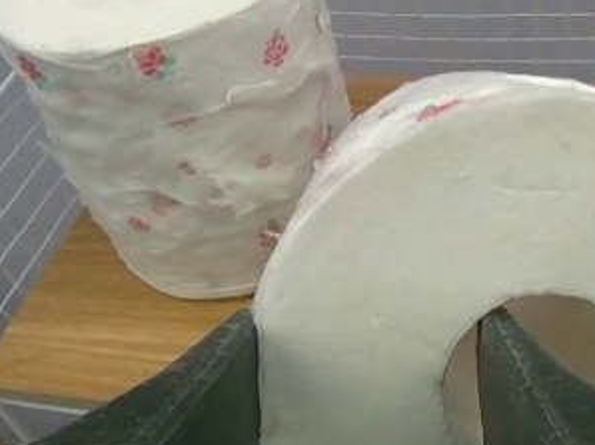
The depth of the spot at (488,124) is 4.9 inches.
Of the spot at (408,442) and the spot at (232,88), the lower depth value goes to the spot at (408,442).
The distance from the camera to the spot at (6,16) comes out to 9.9 inches.
The camera is separated from the spot at (350,276) by 5.3 inches.
The Euclidean distance from the spot at (350,276) to the spot at (6,16) measures 6.6 inches.
